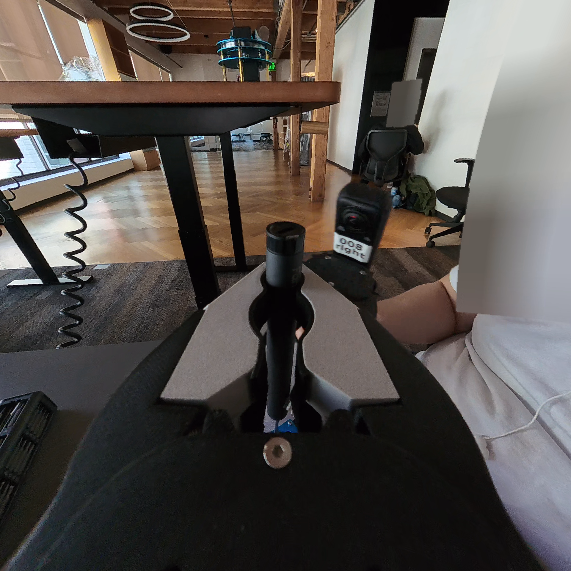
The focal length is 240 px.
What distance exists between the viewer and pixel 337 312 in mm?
94

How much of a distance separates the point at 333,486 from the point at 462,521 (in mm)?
22

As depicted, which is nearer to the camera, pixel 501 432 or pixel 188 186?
pixel 501 432

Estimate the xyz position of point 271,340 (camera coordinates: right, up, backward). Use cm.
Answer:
(-0.8, -3.0, -12.9)

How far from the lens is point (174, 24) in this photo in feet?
12.72

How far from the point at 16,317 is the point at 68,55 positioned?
18.860 ft

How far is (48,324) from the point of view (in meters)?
1.45

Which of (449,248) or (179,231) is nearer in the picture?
(179,231)

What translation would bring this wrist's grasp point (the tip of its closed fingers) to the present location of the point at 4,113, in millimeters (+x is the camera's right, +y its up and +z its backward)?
(-3864, 2352, -3143)

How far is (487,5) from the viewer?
2.21m

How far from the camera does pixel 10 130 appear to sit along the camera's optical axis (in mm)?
1208

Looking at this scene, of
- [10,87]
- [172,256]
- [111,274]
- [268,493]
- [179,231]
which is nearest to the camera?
[268,493]

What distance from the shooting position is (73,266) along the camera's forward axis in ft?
6.71

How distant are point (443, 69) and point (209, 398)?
162.28 inches

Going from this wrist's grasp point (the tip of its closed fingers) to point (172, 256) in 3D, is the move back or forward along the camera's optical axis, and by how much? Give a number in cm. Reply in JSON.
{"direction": "forward", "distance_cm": 203.0}

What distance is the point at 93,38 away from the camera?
15.729 feet

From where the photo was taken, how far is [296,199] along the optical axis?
3783 millimetres

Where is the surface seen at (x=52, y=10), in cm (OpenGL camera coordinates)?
(-392.2, 462.8, -403.3)

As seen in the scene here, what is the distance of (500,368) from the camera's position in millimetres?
250

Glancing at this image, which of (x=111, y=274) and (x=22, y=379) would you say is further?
(x=111, y=274)

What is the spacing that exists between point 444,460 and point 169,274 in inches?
83.30

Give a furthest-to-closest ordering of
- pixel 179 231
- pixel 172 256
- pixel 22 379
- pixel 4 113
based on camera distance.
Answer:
pixel 4 113, pixel 172 256, pixel 179 231, pixel 22 379

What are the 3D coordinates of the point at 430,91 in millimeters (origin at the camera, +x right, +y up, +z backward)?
(1814, 2423, -2991)

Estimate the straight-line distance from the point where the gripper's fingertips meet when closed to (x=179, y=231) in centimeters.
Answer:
60.9

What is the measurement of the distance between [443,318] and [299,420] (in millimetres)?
287

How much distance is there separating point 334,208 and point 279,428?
3.42m

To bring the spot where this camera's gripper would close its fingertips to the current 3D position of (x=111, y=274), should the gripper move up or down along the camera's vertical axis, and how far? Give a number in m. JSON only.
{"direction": "up", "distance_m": 0.076}
